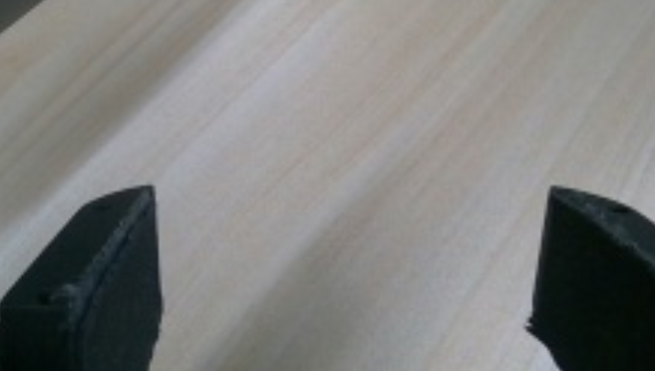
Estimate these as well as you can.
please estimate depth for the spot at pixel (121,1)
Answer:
18.8 centimeters
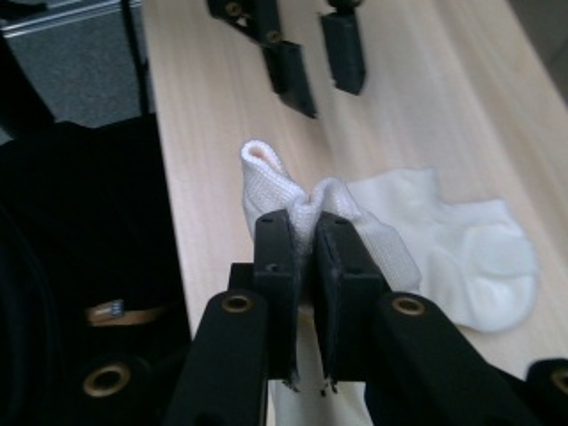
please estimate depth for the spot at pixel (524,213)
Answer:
22.9 centimeters
